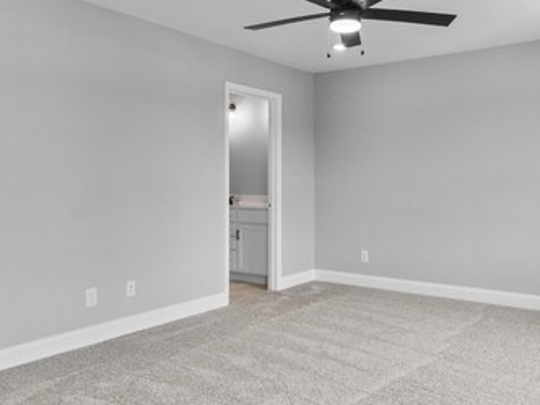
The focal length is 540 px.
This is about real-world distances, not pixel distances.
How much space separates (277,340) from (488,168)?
2620 millimetres

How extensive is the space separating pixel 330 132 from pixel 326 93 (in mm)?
452

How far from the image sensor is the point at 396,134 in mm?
5538

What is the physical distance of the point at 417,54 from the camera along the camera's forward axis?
5.17m

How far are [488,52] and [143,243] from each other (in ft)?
11.7

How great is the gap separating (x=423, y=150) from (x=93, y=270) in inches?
130

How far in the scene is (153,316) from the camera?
439cm

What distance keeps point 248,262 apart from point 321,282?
0.86m

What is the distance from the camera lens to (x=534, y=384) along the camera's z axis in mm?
2973

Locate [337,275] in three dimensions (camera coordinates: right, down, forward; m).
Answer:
(0.78, 0.83, 6.03)

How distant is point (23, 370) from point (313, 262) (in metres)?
3.44

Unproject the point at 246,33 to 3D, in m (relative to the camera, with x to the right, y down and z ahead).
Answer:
(-0.19, -1.43, 4.53)

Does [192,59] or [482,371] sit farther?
[192,59]

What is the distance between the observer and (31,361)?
11.8 ft

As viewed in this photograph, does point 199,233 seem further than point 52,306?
Yes

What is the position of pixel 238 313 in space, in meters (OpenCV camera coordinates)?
(-0.26, 0.97, 4.75)

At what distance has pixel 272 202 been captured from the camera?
5.70 m

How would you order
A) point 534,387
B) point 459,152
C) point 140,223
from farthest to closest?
point 459,152, point 140,223, point 534,387

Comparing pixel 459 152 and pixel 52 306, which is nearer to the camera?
pixel 52 306

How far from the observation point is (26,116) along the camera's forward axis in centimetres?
358

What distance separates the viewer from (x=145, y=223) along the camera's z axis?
4319mm

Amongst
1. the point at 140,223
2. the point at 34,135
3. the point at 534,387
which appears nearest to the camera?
the point at 534,387

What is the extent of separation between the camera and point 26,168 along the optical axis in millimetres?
3582
